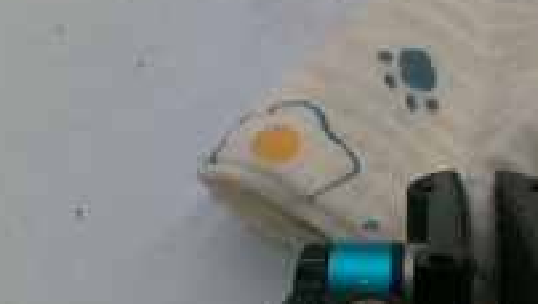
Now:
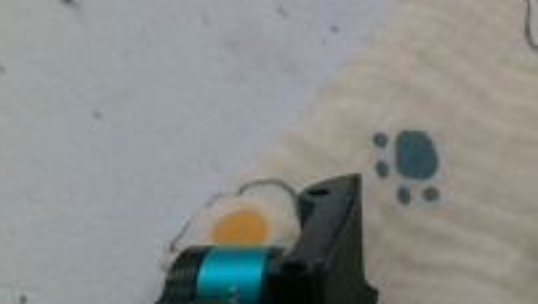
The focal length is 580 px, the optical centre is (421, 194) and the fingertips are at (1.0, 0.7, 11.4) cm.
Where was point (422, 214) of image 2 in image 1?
[428, 121]
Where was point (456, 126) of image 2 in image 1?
[449, 47]
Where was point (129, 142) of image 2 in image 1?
[168, 86]
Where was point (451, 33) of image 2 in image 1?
out of view
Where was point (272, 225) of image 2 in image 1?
[303, 136]
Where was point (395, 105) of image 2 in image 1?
[395, 29]
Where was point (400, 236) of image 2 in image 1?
[415, 138]
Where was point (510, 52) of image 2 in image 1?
out of view
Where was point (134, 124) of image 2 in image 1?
[172, 71]
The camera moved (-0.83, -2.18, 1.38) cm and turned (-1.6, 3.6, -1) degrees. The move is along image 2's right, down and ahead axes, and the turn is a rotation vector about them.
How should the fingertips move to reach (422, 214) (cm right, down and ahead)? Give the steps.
Match in image 1: (428, 121)
Lens distortion: small
Without the rotation = (428, 121) rotated by (1.6, -3.6, 1) degrees = (393, 104)
Shift in y = 104 - 214 = -110 px
Pixels from centre = 104 - 194 = -90 px
Depth = (focal length * move down - pixels from centre * move ahead) / shift = (580 * (-2.18) - (-90) * 1.38) / (-110) = (-1264.4 - (-124.2)) / (-110) = -1140.2 / (-110) = 10.4 cm
Right of the camera = (x - centre x) * depth / focal length = (422 - 421) * 10.4 / 580 = 0.0 cm
Down from the camera = (y - centre y) * depth / focal length = (214 - 194) * 10.4 / 580 = 0.4 cm
From the fingertips = (right, down, depth) - fingertips = (0.0, 0.4, 10.4) - (1.0, 0.7, 11.4) = (-1.0, -0.3, -1.0) cm
Between the fingers? yes
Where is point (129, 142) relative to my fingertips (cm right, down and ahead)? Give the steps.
Match in image 1: (168, 86)
Lens distortion: small
Without the rotation = (168, 86) rotated by (1.6, -3.6, 1) degrees = (124, 61)
Shift in y = 61 - 142 = -81 px
Pixels from centre = 61 - 194 = -133 px
Depth = (focal length * move down - pixels from centre * move ahead) / shift = (580 * (-2.18) - (-133) * 1.38) / (-81) = (-1264.4 - (-183.54)) / (-81) = -1080.86 / (-81) = 13.3 cm
Right of the camera = (x - centre x) * depth / focal length = (129 - 421) * 13.3 / 580 = -6.7 cm
Down from the camera = (y - centre y) * depth / focal length = (142 - 194) * 13.3 / 580 = -1.2 cm
From the fingertips = (right, down, depth) - fingertips = (-6.7, -1.2, 13.3) - (1.0, 0.7, 11.4) = (-7.7, -1.9, 1.9) cm
Between the fingers? no
